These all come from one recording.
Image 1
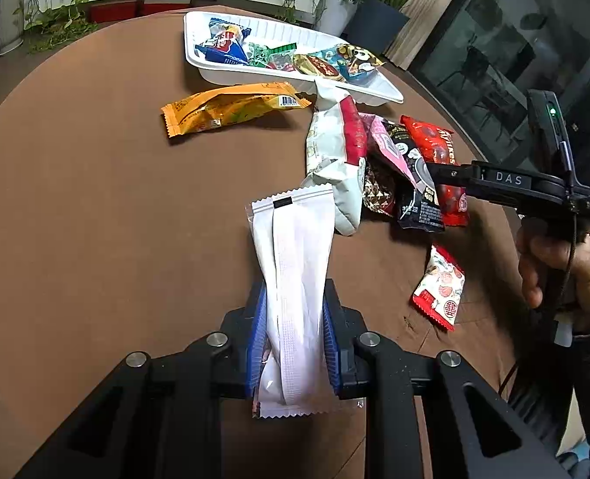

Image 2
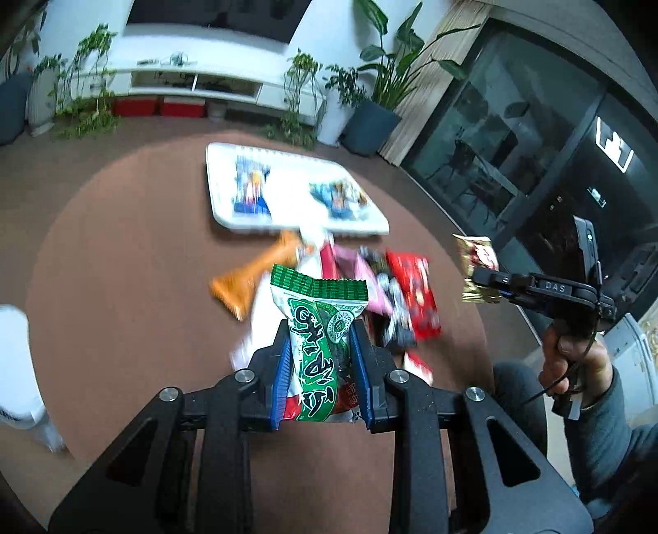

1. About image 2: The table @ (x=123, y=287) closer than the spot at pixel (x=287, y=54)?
yes
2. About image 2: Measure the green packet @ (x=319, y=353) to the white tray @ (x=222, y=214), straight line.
I'd say 209 mm.
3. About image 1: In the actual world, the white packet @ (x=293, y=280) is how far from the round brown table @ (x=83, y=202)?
I get 135 mm.
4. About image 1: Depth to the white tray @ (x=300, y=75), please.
The depth is 224 mm.
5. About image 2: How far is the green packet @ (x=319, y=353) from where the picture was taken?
The camera is 109 mm from the green packet @ (x=319, y=353).
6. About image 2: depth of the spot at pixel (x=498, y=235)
Estimated at 1935 mm.
